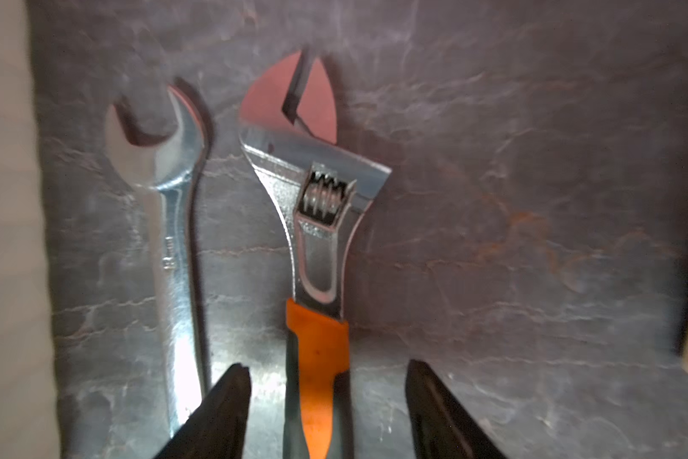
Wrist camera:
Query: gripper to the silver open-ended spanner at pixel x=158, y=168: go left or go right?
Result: left
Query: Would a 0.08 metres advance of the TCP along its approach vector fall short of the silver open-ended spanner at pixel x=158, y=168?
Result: no
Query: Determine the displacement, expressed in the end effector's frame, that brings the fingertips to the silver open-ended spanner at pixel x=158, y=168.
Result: left: 0.062 metres, then up: 0.057 metres, then forward: 0.038 metres
